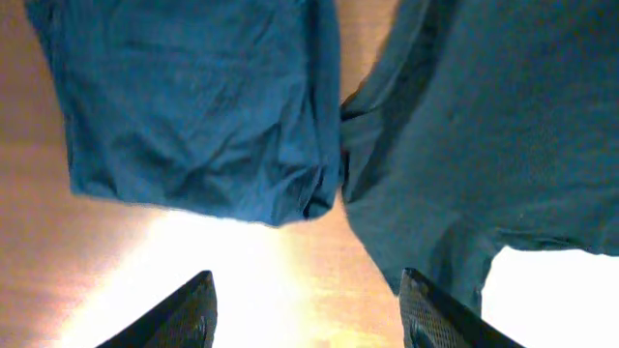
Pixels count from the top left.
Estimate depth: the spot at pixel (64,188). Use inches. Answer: 15.0 in
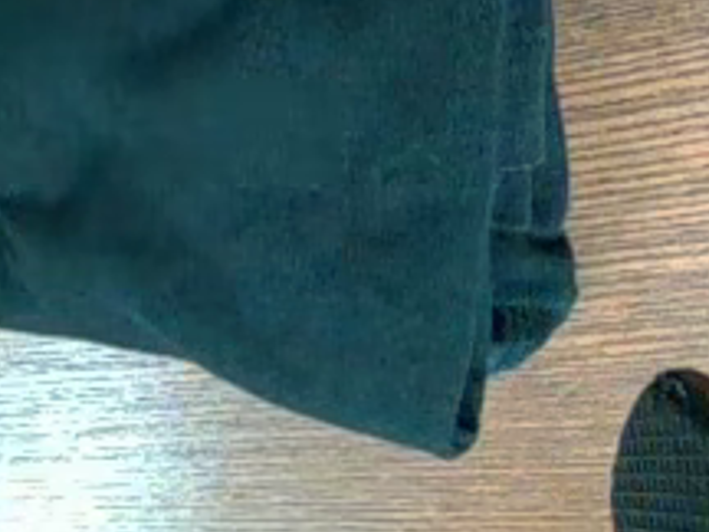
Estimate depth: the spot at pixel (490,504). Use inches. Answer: 9.5 in
